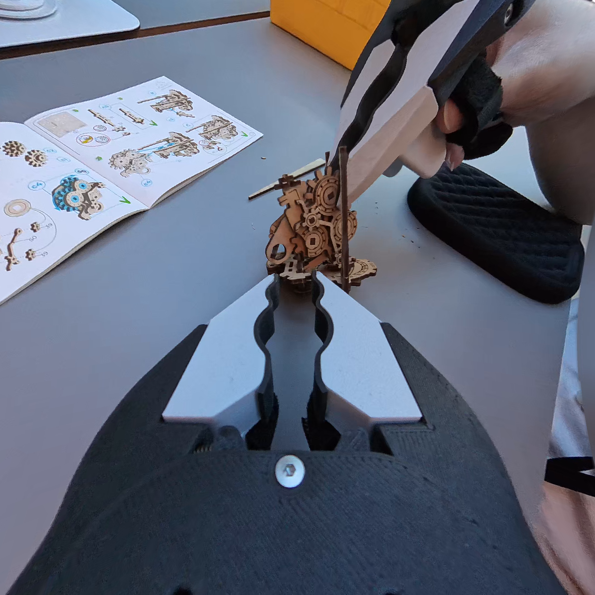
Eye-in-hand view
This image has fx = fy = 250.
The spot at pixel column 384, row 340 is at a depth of 8.7 cm.
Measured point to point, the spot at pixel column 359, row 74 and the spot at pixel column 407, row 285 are 15.3 cm apart.
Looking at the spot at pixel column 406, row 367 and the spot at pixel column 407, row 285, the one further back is the spot at pixel column 407, row 285.
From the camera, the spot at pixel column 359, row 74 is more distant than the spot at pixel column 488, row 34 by 5.4 cm.
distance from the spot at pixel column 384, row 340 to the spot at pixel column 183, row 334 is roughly 12.7 cm
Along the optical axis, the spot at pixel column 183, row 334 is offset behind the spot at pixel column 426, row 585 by 12.2 cm.
